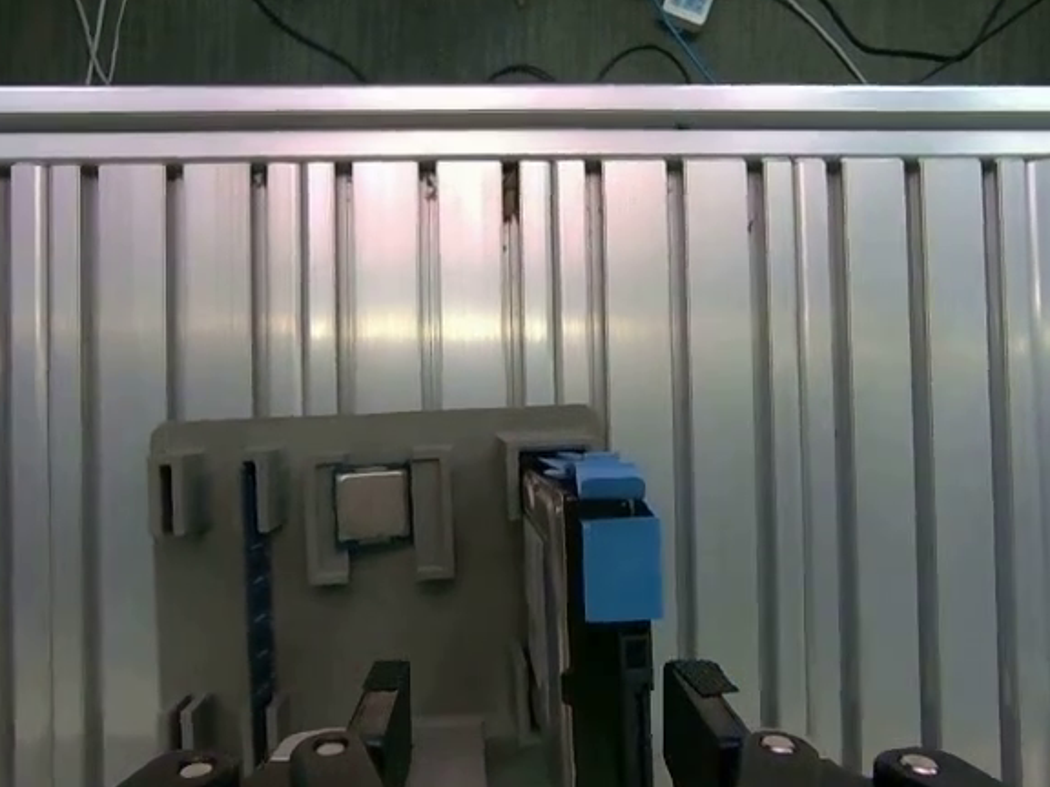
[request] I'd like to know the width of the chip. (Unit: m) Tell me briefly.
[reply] For the chip, the width is 0.033 metres.
